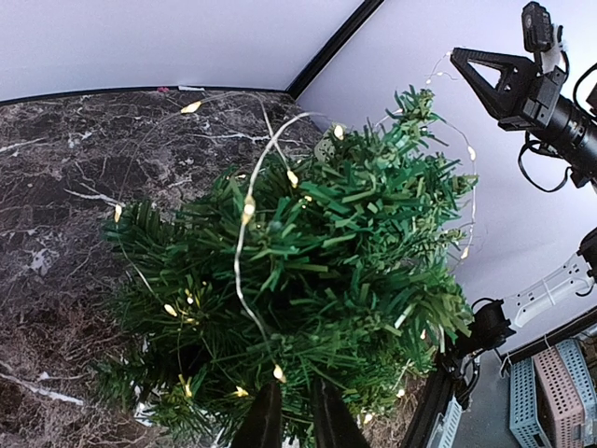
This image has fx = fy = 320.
depth to the spot at (226, 162) = 0.504m
depth to the spot at (235, 29) = 0.539m
depth to the spot at (337, 29) = 0.744m
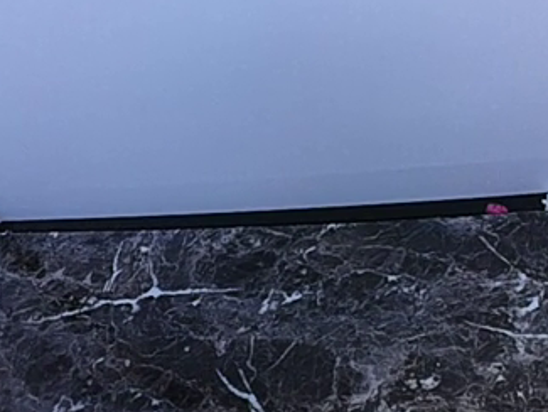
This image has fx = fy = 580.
depth to the spot at (515, 357) = 0.425m
depth to the spot at (147, 27) = 0.494m
depth to the spot at (285, 119) = 0.541m
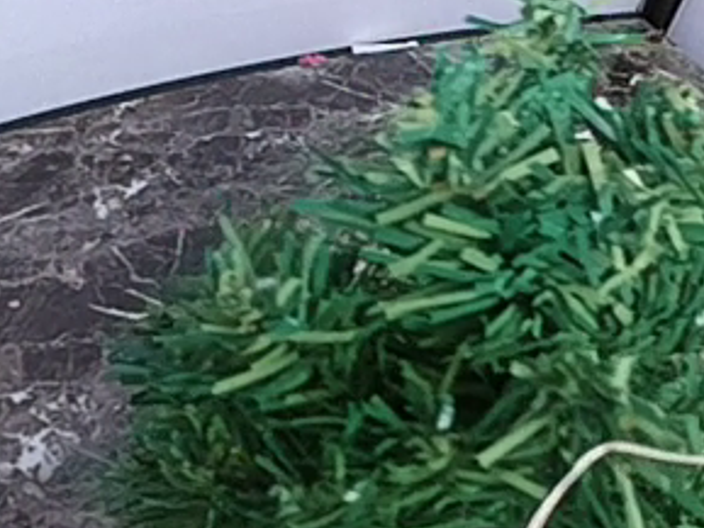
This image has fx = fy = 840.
depth to the spot at (79, 251) = 0.468m
depth to the spot at (254, 507) = 0.149m
depth to the spot at (461, 315) = 0.135m
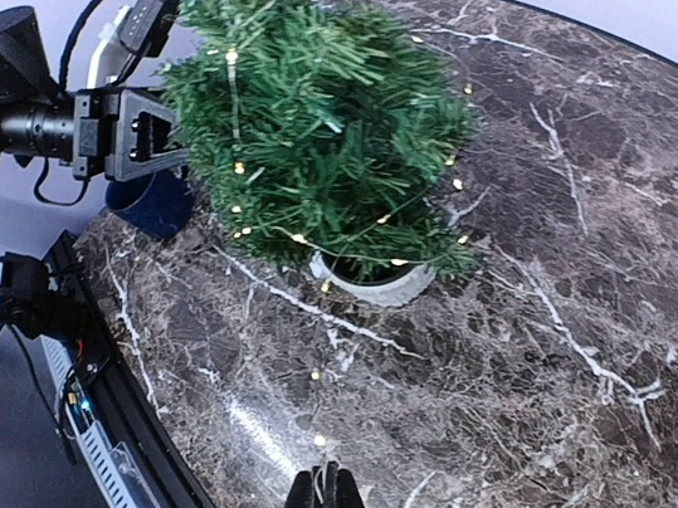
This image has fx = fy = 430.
depth to the spot at (131, 32) = 0.248m
depth to the spot at (643, 29) = 0.407m
depth to the spot at (174, 234) = 0.531m
